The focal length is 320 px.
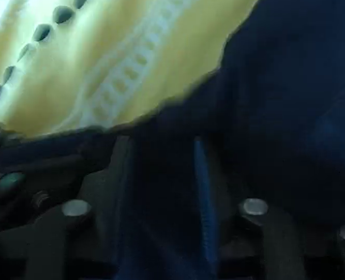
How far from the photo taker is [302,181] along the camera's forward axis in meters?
0.100

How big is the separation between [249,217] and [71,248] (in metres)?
0.041

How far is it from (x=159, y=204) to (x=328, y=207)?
58mm

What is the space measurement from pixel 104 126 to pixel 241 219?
3.64 inches

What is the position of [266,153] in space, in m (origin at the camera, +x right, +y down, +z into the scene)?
(0.032, 0.005, 0.107)

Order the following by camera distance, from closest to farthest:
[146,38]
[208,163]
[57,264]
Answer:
[57,264], [208,163], [146,38]

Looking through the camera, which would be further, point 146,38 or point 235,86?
point 146,38

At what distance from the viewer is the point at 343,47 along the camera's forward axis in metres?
0.103

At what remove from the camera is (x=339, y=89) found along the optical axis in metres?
0.098

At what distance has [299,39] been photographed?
0.111 metres

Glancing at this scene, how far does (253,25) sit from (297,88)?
1.30 inches

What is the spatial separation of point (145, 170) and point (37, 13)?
18.8cm

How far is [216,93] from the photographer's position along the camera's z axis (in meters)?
0.117

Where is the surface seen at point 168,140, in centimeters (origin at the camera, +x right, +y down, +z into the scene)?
(-0.2, 0.0, 12.0)

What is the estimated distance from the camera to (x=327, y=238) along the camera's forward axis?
0.072 metres

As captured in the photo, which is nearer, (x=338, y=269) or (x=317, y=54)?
(x=338, y=269)

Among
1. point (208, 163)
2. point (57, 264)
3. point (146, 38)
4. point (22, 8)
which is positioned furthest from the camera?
point (22, 8)

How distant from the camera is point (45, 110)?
0.175m

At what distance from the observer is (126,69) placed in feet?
0.519

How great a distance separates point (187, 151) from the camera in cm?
11.6

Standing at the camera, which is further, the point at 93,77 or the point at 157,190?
the point at 93,77

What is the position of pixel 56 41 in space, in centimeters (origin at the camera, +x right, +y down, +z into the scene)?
(-7.9, -6.4, 19.8)

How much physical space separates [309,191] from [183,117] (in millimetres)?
54
